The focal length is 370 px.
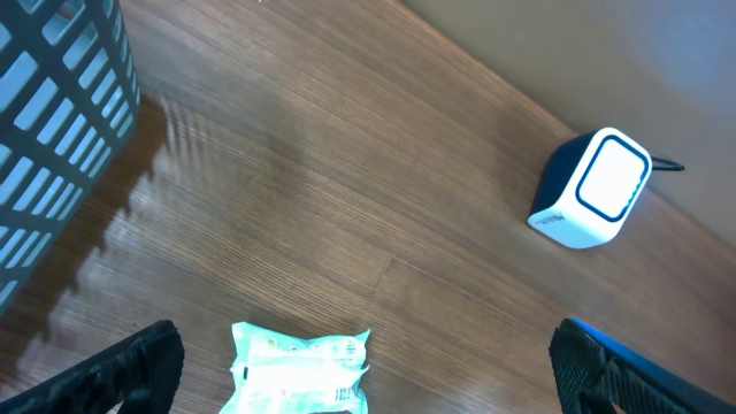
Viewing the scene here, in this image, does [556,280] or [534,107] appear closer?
[556,280]

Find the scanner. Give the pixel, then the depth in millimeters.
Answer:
[590,191], 406 millimeters

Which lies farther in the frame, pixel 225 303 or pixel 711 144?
pixel 711 144

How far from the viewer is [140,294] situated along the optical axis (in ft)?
1.03

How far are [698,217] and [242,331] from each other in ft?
2.15

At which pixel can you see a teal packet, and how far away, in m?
(298, 370), 0.312 m

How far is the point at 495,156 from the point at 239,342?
0.35 meters

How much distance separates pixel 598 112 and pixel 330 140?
346mm

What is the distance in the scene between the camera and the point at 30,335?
287mm

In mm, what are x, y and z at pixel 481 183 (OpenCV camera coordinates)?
(133, -30, 445)

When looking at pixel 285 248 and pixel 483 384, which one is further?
pixel 483 384

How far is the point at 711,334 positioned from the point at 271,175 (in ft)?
2.09

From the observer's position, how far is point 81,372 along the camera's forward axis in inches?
2.62

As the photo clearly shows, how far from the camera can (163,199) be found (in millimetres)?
334

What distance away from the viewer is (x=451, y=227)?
0.42 meters

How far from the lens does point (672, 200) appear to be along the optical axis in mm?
547

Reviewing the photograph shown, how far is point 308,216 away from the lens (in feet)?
1.22

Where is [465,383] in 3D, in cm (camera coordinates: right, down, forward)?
(10.1, 18.6, 39.4)

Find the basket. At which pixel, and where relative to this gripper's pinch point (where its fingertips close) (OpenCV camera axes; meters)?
[58, 137], offset (-0.177, -0.074, 0.115)

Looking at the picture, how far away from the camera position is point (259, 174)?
14.38 inches
